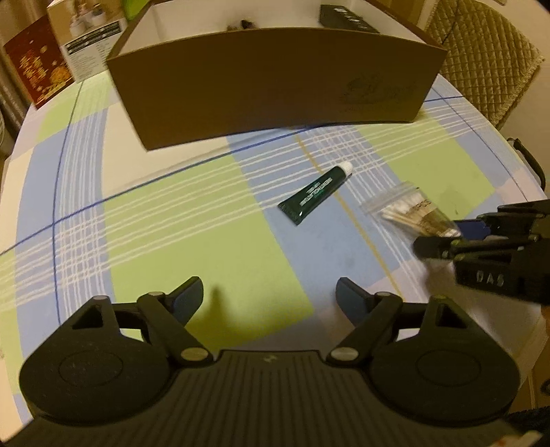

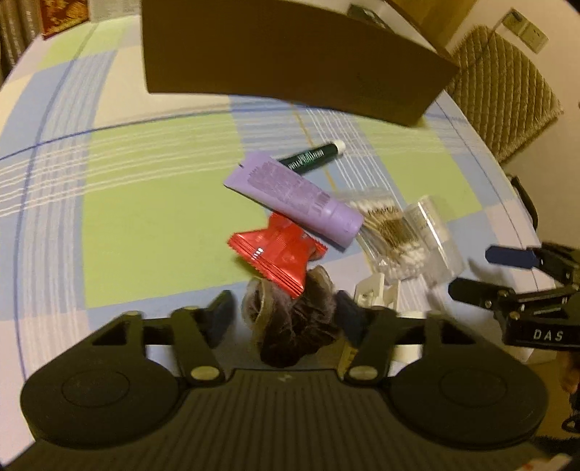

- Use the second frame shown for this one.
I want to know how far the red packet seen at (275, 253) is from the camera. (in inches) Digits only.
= 6.0
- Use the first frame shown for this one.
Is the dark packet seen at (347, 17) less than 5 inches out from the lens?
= No.
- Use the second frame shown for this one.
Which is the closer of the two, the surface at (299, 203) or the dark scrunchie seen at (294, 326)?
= dark scrunchie seen at (294, 326)
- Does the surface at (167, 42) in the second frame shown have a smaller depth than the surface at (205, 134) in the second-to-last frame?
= Yes.
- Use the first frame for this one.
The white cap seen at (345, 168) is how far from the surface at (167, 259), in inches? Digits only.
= 7.1
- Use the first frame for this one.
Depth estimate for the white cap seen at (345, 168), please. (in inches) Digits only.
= 9.2
